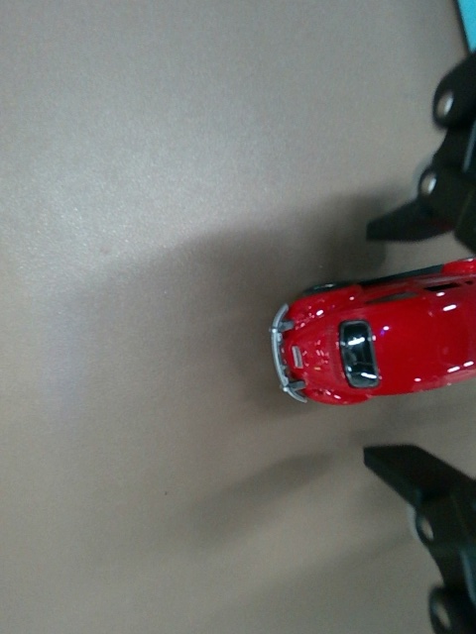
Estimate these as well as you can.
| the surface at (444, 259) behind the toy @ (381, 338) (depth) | 46 mm |
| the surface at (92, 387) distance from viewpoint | 144 mm |
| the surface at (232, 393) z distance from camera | 154 mm |
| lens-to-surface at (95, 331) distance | 143 mm |
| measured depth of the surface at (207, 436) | 153 mm |
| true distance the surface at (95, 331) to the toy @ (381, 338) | 101 mm |
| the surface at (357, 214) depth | 157 mm |
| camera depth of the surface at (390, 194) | 159 mm |
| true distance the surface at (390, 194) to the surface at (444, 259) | 37 mm |
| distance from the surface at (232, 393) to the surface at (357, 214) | 89 mm |
